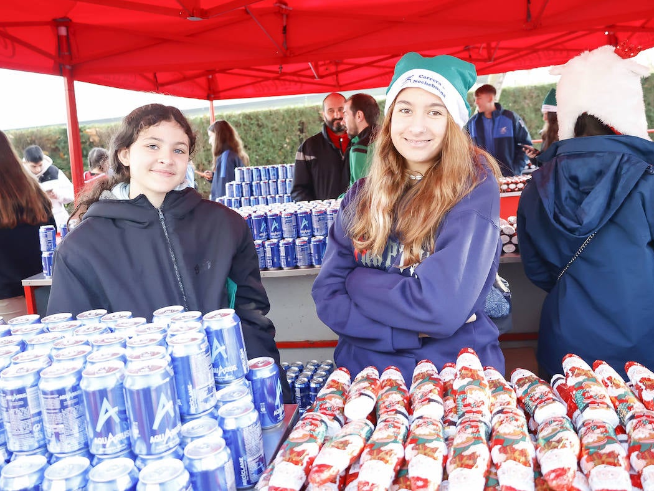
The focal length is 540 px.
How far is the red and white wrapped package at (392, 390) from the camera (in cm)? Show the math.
Edge pixels: (391, 366), (391, 414)
Actual size ~ 11.2 cm
Apparent size = 414 - 366 = 48 px
Depth = focal length * actual size / apparent size = 540 * 11.2 / 48 = 126.0 cm
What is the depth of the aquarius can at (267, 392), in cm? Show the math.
Edge pixels: (258, 357), (275, 426)
Actual size ~ 16.3 cm
Apparent size = sqrt((275 - 258)**2 + (426 - 357)**2) = 71 px
Depth = focal length * actual size / apparent size = 540 * 16.3 / 71 = 124.0 cm
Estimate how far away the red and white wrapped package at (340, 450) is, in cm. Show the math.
Edge pixels: (360, 419), (317, 490)
Actual size ~ 15.8 cm
Apparent size = sqrt((360 - 317)**2 + (490 - 419)**2) = 83 px
Depth = focal length * actual size / apparent size = 540 * 15.8 / 83 = 102.8 cm
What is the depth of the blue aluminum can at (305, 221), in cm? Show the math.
Edge pixels: (303, 208), (305, 237)
Actual size ~ 18.6 cm
Apparent size = sqrt((305 - 303)**2 + (237 - 208)**2) = 29 px
Depth = focal length * actual size / apparent size = 540 * 18.6 / 29 = 346.3 cm
